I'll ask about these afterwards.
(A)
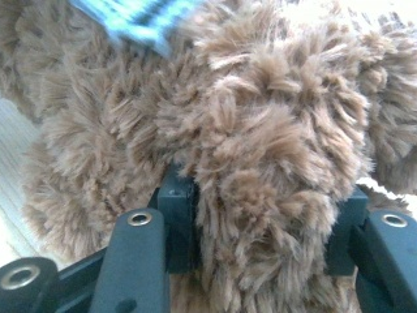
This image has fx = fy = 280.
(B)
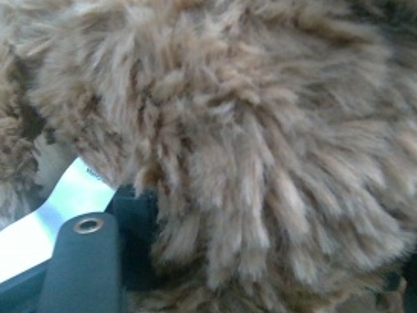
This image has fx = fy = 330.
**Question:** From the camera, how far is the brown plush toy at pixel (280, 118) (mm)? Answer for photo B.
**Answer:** About 69 millimeters from the camera.

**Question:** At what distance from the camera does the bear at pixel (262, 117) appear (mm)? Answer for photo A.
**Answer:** It's roughly 71 millimeters from the lens.

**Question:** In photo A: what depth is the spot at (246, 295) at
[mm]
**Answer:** About 73 millimeters from the camera.

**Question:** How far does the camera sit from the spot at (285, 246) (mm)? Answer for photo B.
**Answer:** I'd estimate 71 millimeters.

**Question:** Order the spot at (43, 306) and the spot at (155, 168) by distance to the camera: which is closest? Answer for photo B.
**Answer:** The spot at (43, 306) is nearer.

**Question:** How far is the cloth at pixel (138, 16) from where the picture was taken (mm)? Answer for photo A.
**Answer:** Somewhere near 88 millimeters.

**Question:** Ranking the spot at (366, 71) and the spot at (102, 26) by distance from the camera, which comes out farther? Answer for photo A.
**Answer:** The spot at (102, 26) is further.

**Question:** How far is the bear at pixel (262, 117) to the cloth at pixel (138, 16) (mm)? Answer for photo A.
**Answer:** It's about 51 millimeters.

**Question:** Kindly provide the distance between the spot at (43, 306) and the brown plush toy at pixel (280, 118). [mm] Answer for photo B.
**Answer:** I get 55 millimeters.

